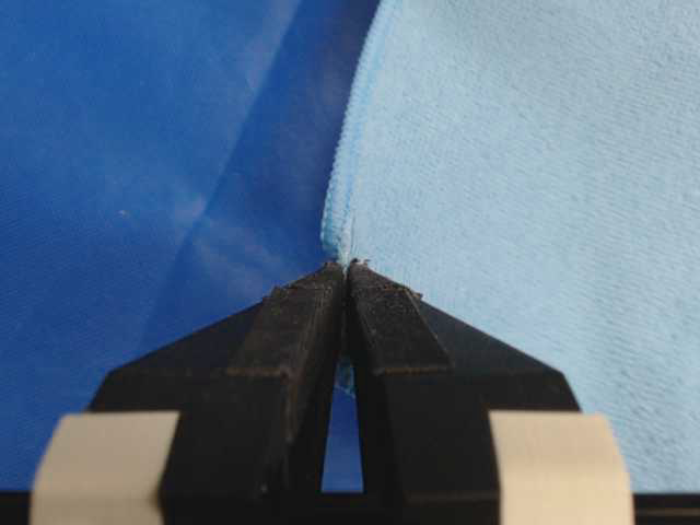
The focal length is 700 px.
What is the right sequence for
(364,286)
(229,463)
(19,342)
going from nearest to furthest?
1. (229,463)
2. (364,286)
3. (19,342)

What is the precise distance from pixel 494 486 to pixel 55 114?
0.206 meters

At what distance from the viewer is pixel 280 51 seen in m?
0.228

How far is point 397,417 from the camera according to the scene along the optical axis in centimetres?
8.3

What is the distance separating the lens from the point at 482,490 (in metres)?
0.070

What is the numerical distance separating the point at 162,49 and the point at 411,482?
0.646ft

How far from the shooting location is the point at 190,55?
23.1cm

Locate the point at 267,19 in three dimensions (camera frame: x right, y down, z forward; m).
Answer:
(-0.024, -0.080, 0.233)

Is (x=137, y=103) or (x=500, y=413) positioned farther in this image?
(x=137, y=103)

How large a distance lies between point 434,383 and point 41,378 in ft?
0.514

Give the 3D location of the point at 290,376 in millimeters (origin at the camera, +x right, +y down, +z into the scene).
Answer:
(-6, 16, 93)

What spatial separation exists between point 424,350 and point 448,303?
0.288 ft

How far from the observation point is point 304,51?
0.746ft

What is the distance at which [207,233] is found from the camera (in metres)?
0.215

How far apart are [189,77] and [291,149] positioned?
4.3cm

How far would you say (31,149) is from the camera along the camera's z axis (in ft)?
0.743

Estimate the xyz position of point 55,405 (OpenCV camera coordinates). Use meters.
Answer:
(-0.084, 0.044, 0.206)

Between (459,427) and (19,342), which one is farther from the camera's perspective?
(19,342)

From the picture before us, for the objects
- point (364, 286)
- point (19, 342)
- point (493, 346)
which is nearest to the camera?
point (493, 346)

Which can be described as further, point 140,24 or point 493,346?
point 140,24

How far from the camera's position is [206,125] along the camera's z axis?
0.736 ft

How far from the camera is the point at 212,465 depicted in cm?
7.1

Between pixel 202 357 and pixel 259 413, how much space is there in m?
0.019
